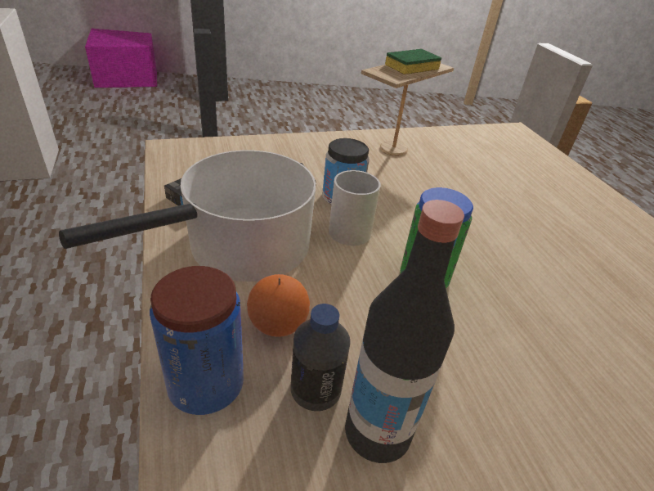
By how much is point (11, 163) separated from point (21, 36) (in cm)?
60.2

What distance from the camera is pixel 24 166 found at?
2293 millimetres

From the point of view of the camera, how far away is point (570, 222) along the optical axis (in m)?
0.89

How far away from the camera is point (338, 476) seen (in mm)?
476

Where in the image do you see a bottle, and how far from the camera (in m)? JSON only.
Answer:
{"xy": [320, 359], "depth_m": 0.475}

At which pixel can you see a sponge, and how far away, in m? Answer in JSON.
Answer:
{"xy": [413, 61], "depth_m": 0.914}

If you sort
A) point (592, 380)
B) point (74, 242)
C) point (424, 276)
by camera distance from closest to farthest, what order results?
point (424, 276)
point (74, 242)
point (592, 380)

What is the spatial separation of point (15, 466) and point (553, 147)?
65.60 inches

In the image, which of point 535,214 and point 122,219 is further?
point 535,214

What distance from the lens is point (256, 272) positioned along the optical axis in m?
0.68

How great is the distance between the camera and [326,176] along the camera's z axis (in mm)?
840

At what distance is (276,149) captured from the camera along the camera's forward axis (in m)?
1.02

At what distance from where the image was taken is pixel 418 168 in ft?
3.31

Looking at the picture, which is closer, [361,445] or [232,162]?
[361,445]

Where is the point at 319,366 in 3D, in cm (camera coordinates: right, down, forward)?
(-0.8, 12.6, 47.9)

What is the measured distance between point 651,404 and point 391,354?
420 millimetres

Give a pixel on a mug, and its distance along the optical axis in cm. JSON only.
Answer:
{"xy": [353, 207], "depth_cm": 72.9}

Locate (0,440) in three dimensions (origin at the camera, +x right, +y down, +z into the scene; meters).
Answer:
(-0.934, 0.558, 1.314)

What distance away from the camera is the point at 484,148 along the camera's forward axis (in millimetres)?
1119

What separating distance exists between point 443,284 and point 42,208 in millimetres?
2311
